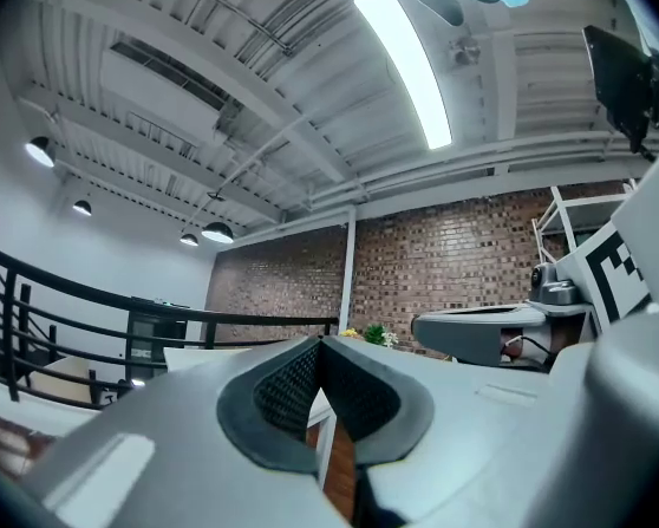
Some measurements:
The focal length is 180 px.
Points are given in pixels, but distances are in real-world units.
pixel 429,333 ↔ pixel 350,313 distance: 224.7 cm.
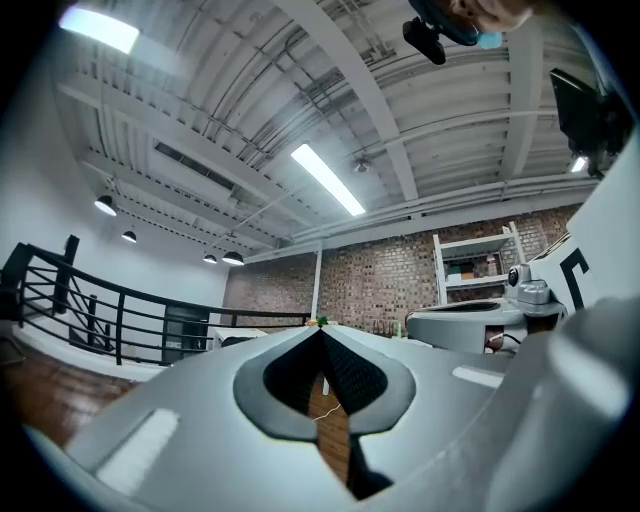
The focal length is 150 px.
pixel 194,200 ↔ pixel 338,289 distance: 370.5 cm.
